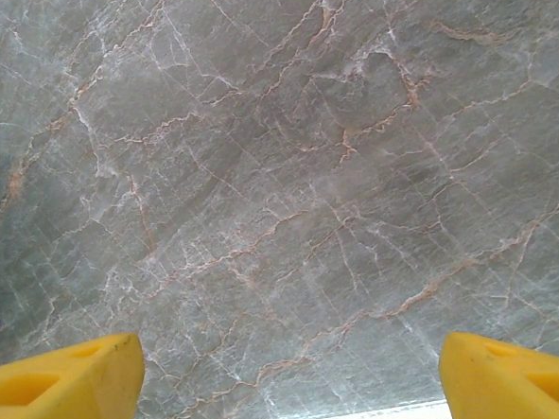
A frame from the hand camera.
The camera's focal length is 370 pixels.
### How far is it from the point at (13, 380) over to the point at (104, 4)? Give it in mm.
about 186 mm

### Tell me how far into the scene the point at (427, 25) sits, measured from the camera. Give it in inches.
about 5.5 in

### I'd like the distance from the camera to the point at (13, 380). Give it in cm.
about 7.1 cm

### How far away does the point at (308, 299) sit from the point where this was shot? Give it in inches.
about 6.3 in

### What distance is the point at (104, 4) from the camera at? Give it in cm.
about 19.0 cm

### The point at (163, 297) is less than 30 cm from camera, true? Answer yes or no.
yes

